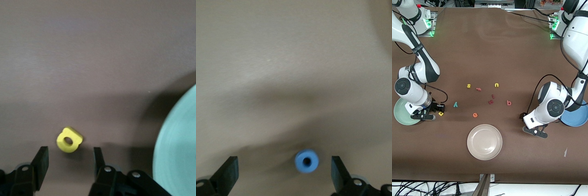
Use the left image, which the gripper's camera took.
I'm trying to aim at the green plate seen at x=187, y=139 — tell me the sideways and up/down shift. No need to be exact. Shift 11 centimeters to the right and 2 centimeters up.
